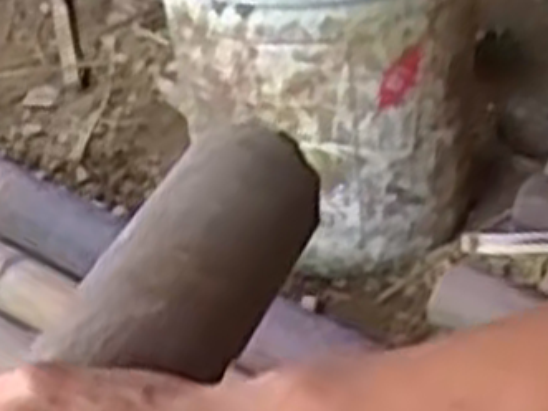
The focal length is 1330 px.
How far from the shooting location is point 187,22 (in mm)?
1096

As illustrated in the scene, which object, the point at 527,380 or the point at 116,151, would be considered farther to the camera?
the point at 116,151

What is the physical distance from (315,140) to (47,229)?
238 mm

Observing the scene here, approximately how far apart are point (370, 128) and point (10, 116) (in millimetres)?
511

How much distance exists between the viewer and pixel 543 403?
0.340 m

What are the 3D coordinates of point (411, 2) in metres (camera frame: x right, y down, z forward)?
(0.110, -0.163, 1.067)

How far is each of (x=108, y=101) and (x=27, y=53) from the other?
146mm

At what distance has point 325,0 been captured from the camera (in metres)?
1.024

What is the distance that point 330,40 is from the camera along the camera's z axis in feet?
3.442

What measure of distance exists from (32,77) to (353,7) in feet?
1.971

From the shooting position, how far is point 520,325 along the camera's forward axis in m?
0.362

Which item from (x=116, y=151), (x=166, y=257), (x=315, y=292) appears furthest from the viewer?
(x=116, y=151)

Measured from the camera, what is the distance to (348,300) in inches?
45.86

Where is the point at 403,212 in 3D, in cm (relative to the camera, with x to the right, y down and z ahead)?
(11.5, 0.7, 118.1)

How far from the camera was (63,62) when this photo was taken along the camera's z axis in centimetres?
155.8

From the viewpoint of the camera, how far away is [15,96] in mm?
1498

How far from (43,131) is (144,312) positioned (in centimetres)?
103.6

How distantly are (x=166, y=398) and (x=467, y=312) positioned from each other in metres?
0.685

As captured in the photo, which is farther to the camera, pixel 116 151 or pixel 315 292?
pixel 116 151

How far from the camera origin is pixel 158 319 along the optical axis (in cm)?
43.1

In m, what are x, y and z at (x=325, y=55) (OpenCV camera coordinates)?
(0.041, -0.120, 1.060)

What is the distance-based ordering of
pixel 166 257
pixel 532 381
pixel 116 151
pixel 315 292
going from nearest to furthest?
pixel 532 381, pixel 166 257, pixel 315 292, pixel 116 151
